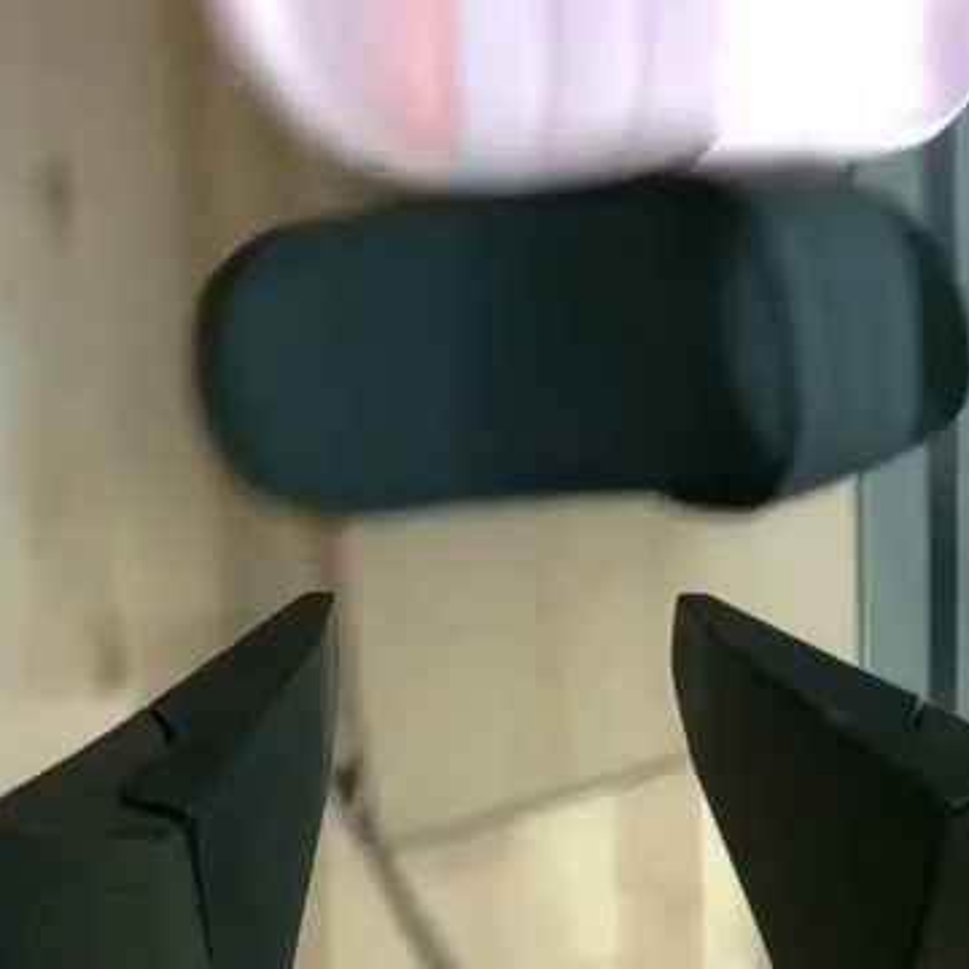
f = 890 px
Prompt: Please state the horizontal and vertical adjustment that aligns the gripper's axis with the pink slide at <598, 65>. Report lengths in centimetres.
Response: Move the gripper 2.7 cm right and 7.5 cm up.

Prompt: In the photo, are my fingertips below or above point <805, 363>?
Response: The fingertips appear below point <805, 363> in the photo.

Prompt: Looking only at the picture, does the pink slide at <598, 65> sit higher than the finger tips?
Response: Yes.

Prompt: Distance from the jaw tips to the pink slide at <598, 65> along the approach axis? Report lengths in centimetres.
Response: About 14.0 cm along the axis.

